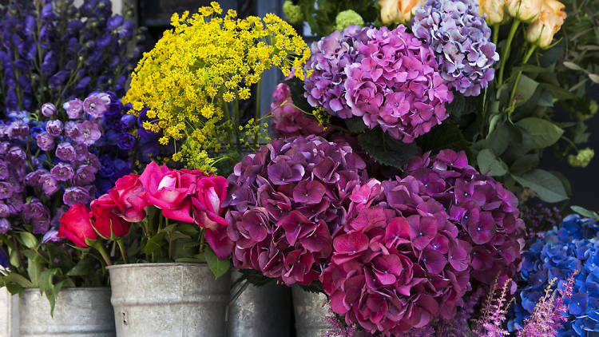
<question>The purple hydrangea at (290, 205) less wide than 0.28 m?</question>
<answer>Yes.</answer>
<question>The cut flower bunch at (212, 82) less wide than 0.34 m?</question>
<answer>Yes.</answer>
<question>Range to the purple hydrangea at (290, 205) (metres)? Roughly is fine.</question>
<answer>1.2</answer>
<question>Can you estimate how long the pink rose at (168, 191) is (metres)? Roughly is fine.</question>
<answer>0.1</answer>
<question>How far from the pink rose at (168, 191) is the cut flower bunch at (212, 82) (metres)? Roughly is fine.</question>
<answer>0.2</answer>
<question>Compute the depth of the cut flower bunch at (212, 82) in camera coordinates. I need it in metres. Roughly is fine.</question>
<answer>1.4</answer>
